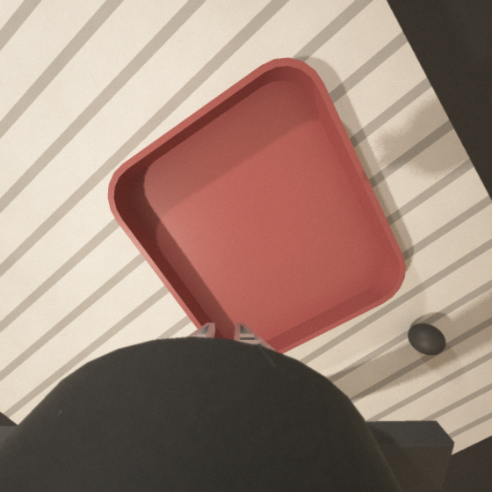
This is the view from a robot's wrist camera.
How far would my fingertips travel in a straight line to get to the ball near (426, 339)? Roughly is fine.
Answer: The fingertips are 33 cm from the ball near (426, 339).
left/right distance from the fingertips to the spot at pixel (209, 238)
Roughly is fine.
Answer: Roughly 4 cm left.
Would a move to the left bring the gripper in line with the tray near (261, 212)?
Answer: No.
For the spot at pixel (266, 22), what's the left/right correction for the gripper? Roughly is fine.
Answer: From here, 3 cm right.
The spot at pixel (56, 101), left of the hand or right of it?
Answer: Left, judging by the image.
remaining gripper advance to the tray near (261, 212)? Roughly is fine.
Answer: The tray near (261, 212): 20 cm.
